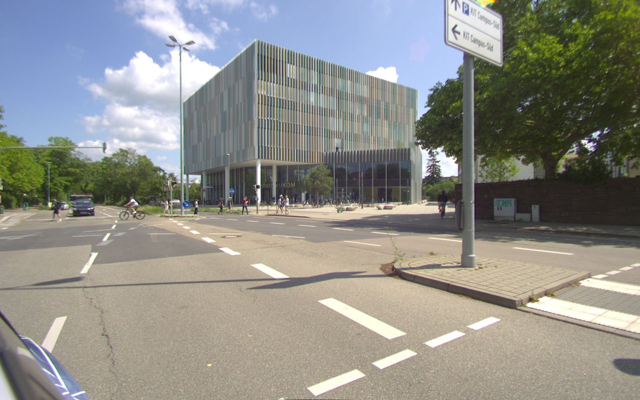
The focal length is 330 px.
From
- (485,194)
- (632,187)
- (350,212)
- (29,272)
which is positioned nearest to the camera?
(29,272)

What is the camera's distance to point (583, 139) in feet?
63.8

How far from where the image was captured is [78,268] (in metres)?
7.52

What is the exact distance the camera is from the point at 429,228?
1850 centimetres

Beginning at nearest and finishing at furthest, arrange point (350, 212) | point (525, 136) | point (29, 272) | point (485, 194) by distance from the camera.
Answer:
1. point (29, 272)
2. point (525, 136)
3. point (485, 194)
4. point (350, 212)

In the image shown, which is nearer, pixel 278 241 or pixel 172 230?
pixel 278 241

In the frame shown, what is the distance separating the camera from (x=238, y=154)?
6269 cm

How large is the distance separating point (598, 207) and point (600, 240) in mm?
6469

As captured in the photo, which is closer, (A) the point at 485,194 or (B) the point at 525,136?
(B) the point at 525,136

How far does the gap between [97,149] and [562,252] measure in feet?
103

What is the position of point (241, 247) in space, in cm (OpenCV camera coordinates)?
(-223, 143, 1015)

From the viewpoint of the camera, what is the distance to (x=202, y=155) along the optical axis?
259 ft

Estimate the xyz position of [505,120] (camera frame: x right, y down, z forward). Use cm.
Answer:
(866, -347, 1515)

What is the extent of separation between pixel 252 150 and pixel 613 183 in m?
48.9

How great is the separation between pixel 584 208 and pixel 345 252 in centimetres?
1608

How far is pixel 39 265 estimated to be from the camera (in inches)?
315

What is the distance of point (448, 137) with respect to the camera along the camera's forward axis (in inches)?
724

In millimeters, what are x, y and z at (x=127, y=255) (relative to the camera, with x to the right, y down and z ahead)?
(-5151, 1518, 9150)

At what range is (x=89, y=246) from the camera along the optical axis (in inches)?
444

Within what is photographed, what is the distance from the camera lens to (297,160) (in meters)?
62.0

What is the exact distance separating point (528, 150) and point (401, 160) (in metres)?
38.0

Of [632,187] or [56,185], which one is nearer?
[632,187]

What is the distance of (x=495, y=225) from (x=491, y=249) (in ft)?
35.9
